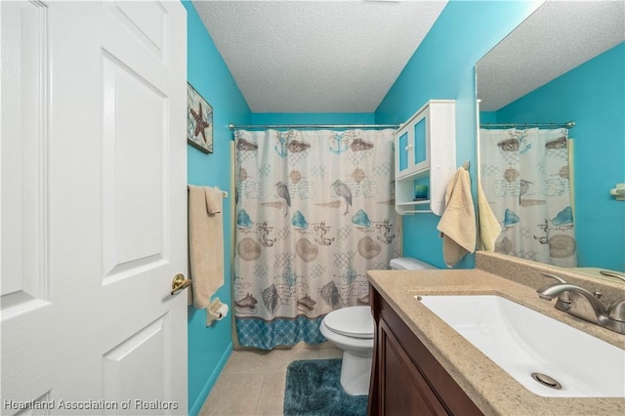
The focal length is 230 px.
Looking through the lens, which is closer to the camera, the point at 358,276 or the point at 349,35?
the point at 349,35

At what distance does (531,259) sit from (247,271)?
5.69ft

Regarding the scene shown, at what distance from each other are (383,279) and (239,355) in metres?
1.51

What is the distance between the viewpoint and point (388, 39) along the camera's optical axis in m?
1.55

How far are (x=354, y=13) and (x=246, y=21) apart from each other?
2.10 feet

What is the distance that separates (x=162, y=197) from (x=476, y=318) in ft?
3.59

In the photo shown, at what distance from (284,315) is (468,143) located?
1.73m

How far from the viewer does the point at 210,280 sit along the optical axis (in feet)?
3.96

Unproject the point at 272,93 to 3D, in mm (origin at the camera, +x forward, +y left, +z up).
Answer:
(2260, 383, 1112)

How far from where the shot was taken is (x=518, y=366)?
0.61 meters

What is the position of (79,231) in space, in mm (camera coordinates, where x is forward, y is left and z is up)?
(470, 470, -48)

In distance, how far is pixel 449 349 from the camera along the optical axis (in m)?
0.50

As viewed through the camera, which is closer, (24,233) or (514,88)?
(24,233)

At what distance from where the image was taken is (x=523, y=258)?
35.8 inches

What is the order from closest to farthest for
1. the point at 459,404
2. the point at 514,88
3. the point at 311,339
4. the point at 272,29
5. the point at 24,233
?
the point at 24,233 < the point at 459,404 < the point at 514,88 < the point at 272,29 < the point at 311,339

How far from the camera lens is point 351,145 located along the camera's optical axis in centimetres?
194

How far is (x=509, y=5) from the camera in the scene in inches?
37.3

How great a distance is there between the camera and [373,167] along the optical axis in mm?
1937

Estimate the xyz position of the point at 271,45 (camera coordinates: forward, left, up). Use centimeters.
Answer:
(161, 28, 112)

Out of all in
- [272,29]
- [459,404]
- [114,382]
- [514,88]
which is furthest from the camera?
[272,29]

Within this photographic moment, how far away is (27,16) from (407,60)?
200 centimetres

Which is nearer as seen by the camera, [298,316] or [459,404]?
[459,404]

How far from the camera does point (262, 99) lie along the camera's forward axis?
2.37 m
